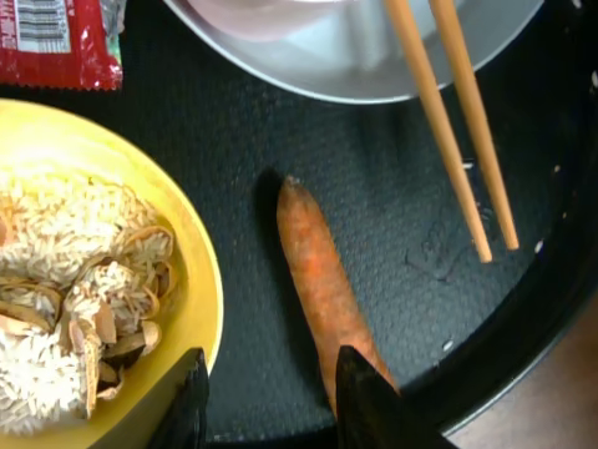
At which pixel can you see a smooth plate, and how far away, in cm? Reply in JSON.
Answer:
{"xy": [374, 69], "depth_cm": 17.7}

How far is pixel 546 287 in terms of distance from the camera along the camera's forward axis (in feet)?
0.720

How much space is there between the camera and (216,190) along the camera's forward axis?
170mm

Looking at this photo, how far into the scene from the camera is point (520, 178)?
0.688 ft

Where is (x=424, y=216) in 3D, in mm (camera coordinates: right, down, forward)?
(60, -4, 198)

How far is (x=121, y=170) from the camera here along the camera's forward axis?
5.51 inches

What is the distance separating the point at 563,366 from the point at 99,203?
0.868ft

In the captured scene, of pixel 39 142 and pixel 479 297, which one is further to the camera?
pixel 479 297

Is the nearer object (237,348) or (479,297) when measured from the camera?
(237,348)

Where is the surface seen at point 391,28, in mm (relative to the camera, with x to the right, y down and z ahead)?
(40, -85, 177)

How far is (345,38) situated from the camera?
172 millimetres

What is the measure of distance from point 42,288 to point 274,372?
0.345 ft

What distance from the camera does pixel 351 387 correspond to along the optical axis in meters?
0.076

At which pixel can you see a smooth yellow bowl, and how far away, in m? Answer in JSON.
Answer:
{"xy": [189, 270], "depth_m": 0.149}

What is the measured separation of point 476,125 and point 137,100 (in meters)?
0.151

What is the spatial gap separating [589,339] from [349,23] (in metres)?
0.226

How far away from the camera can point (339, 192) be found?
0.184 metres

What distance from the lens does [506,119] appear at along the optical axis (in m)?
0.202
